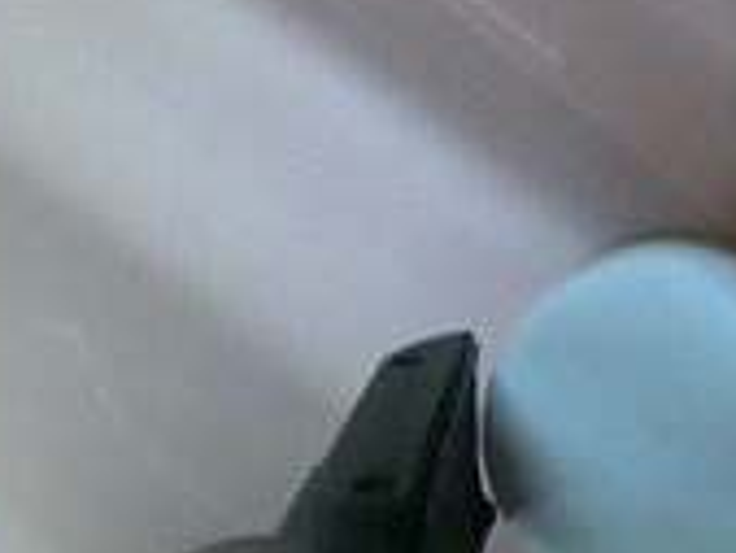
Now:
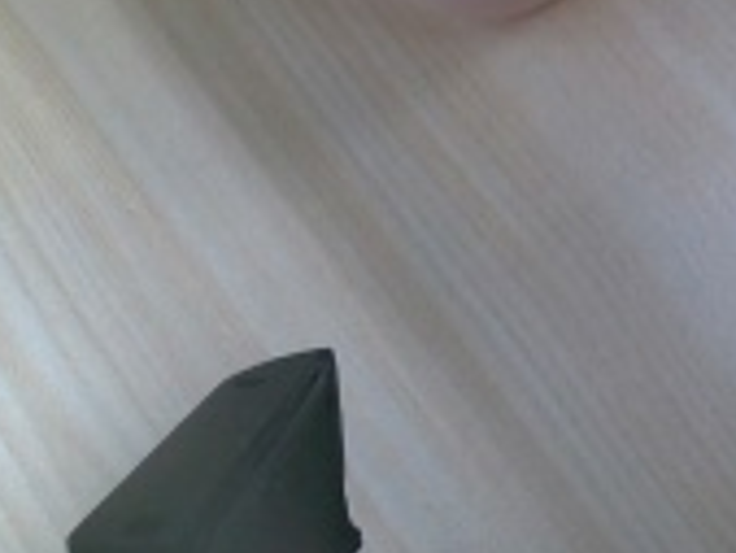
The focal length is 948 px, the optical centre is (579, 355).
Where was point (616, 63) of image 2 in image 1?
out of view
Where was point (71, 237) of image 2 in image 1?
out of view
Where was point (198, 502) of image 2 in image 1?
on the gripper
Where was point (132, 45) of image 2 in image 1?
out of view
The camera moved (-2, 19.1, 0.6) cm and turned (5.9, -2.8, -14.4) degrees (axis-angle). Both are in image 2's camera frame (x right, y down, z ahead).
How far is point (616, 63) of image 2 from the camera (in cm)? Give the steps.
Match in image 1: out of view, so can't triangulate
Depth by eye ≈ 15.0 cm
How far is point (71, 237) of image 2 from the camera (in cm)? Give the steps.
Match in image 1: out of view, so can't triangulate
Depth by eye ≈ 16.1 cm
